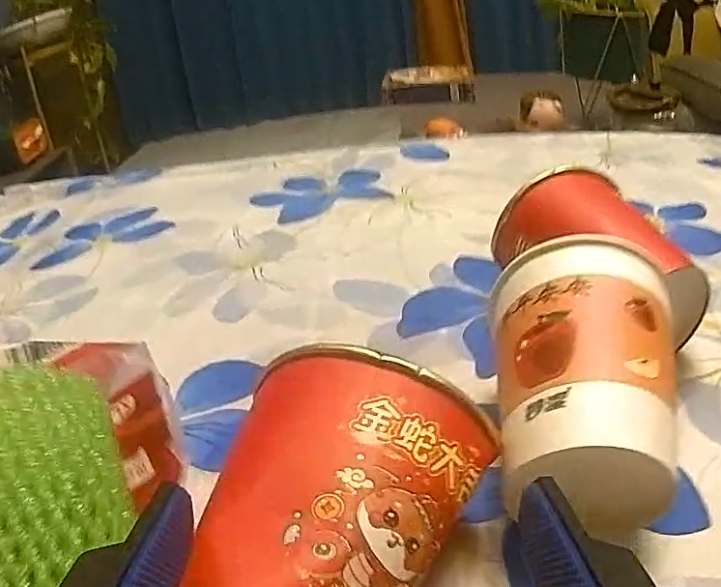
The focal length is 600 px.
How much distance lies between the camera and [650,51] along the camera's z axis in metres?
2.21

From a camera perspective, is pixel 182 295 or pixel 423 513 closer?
pixel 423 513

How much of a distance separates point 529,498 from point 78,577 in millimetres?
85

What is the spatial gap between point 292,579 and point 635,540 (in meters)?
0.11

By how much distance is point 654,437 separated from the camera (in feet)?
0.47

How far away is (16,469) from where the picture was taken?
12.6cm

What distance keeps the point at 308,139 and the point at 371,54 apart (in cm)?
64.6

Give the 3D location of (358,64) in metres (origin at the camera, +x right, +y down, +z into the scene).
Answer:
(-0.009, -1.210, 2.998)

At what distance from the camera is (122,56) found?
2957mm

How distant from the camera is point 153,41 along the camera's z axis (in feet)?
9.59

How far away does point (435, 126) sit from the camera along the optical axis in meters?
1.12

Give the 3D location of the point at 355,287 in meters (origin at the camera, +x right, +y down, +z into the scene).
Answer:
(-0.003, -0.003, 0.315)

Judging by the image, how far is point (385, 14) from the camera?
285.6cm

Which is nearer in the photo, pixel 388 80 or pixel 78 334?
pixel 78 334

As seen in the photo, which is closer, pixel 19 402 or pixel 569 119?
pixel 19 402

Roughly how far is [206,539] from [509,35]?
3203 millimetres

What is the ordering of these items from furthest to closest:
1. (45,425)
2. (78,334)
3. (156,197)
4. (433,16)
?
1. (433,16)
2. (156,197)
3. (78,334)
4. (45,425)

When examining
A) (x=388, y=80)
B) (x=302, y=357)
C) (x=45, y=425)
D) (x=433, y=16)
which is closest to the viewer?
(x=45, y=425)

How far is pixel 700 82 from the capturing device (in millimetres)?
1837

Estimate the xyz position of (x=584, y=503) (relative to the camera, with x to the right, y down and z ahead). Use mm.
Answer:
(63, 57, 151)

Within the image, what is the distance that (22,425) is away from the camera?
136 mm

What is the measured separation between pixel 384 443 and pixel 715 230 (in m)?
0.30

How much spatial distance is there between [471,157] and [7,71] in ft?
6.80
